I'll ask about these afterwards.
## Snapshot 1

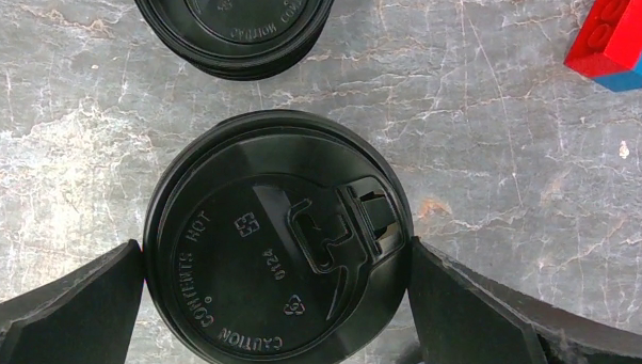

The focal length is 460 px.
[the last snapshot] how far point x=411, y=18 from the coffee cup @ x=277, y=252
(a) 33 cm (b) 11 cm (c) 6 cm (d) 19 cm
(d)
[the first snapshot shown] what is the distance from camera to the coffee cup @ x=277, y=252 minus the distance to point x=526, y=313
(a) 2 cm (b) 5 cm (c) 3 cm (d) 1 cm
(b)
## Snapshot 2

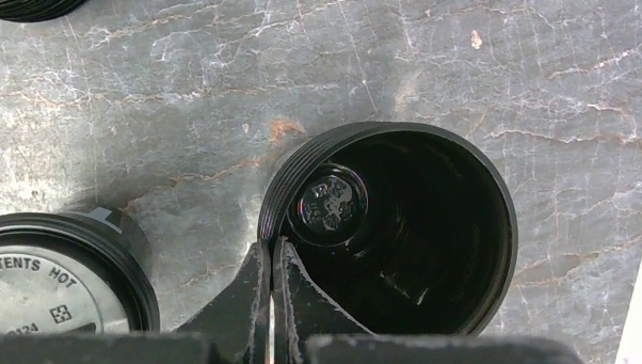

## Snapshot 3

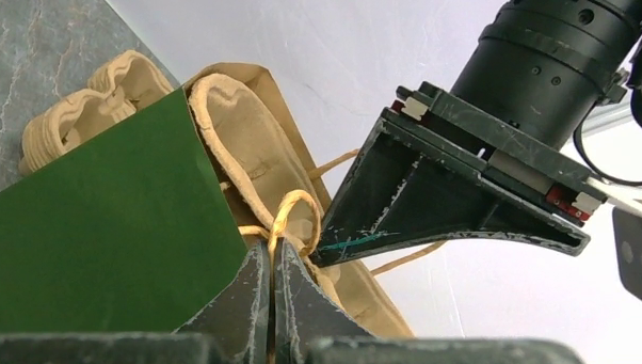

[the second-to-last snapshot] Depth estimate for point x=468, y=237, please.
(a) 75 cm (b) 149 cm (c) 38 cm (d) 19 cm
(d)
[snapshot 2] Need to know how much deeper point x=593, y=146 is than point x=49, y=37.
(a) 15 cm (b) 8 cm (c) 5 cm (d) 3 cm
(b)
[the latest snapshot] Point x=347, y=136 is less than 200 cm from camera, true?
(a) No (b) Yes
(b)
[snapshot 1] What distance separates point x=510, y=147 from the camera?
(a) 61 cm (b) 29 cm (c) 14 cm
(b)
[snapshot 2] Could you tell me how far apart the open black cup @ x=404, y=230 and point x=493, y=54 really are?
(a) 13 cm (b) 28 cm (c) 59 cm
(a)
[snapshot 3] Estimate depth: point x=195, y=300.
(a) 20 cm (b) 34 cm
(a)
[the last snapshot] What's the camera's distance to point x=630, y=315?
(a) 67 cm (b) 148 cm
(a)
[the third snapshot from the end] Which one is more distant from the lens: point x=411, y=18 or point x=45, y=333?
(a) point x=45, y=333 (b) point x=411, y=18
(b)
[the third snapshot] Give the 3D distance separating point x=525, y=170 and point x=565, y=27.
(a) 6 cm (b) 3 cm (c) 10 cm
(a)
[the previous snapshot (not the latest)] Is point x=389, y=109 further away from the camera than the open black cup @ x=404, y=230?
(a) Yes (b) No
(a)
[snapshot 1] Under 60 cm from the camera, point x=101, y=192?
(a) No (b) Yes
(b)
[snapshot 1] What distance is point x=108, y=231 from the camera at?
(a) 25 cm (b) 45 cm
(a)
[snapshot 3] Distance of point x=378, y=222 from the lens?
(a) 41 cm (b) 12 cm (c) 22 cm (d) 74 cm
(c)
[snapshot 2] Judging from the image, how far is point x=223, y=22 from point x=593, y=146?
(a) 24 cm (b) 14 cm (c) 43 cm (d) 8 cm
(a)
